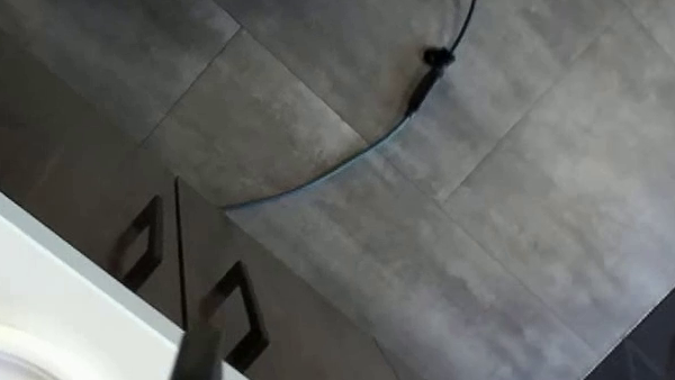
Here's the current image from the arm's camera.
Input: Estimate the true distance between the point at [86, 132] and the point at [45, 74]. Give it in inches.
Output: Around 8.9 in, point to point.
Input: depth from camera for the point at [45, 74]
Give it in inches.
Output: 47.4 in or so.
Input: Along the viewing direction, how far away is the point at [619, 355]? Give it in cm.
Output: I'd estimate 158.2 cm.
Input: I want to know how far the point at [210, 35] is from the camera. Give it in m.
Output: Somewhere near 1.339 m.
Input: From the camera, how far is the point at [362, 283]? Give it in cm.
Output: Maybe 146.5 cm.
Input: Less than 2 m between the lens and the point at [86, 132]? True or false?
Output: true
